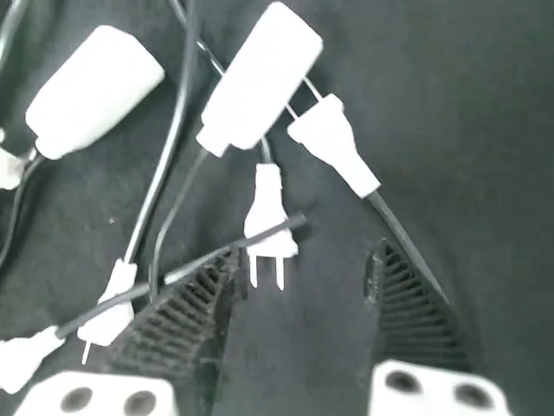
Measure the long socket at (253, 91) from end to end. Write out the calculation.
True size ≈ 5.0 cm
Opposite edges: (223, 139), (300, 19)
Apparent size = √((300 - 223)² + (139 - 19)²) = 143 px
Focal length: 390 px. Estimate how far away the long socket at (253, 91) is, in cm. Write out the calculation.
Distance = focal length × true size / apparent size = 390 × 5.0 / 143 = 13.6 cm
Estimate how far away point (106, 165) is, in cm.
17.2
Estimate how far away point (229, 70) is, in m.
0.141
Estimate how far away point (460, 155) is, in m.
0.171
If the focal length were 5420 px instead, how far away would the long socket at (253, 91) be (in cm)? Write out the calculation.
Distance = focal length × true size / apparent size = 5420 × 5.0 / 143 = 189.5 cm
